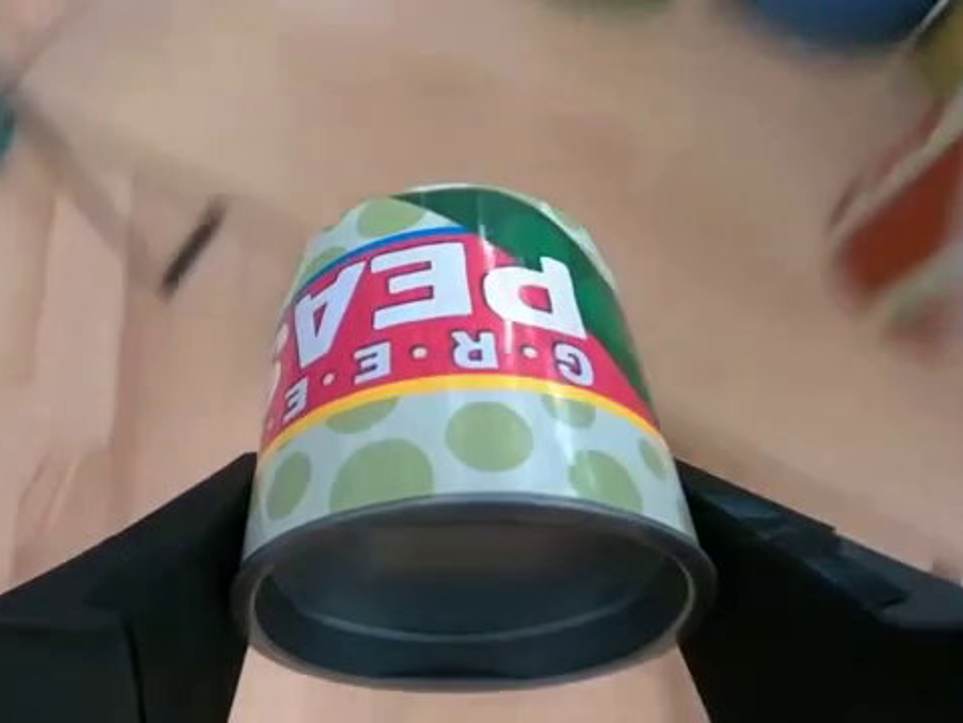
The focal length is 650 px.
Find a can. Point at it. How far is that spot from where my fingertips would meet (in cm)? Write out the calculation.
Where the fingertips would meet: pixel (461, 476), depth: about 10.9 cm
Can: pixel (476, 561), depth: about 10.6 cm
Ahead = object depth - fingertip depth = 10.6 - 10.9 = -0.3 cm
Right of the fingertips: about 0.2 cm
Down from the fingertips: about 1.4 cm
Straight-line distance = sqrt(ahead^2 + right^2 + down^2) = sqrt((-0.3)^2 + 0.2^2 + 1.4^2) = 1.4 cm
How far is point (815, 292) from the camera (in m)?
0.177
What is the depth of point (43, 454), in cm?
32.6
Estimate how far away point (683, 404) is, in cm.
16.9
